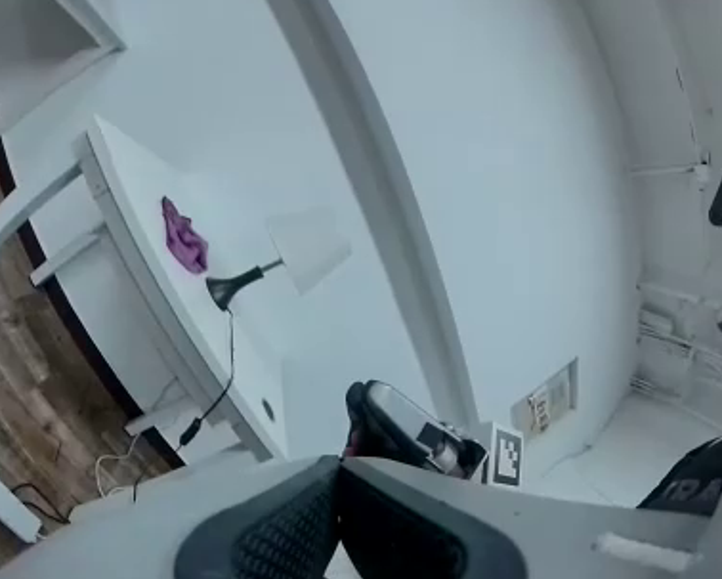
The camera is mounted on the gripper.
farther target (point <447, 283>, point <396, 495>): point <447, 283>
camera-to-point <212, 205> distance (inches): 37
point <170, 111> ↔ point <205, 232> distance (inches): 19
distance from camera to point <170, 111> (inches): 33
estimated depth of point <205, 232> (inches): 35
